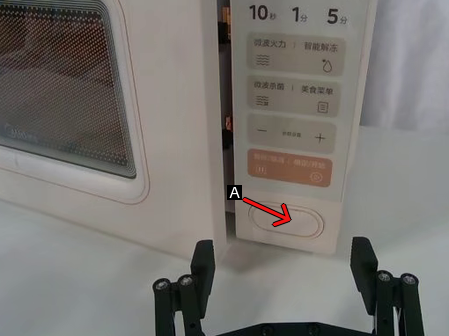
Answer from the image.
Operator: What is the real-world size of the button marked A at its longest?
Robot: 0.057 m.
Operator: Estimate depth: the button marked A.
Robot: 0.261 m.
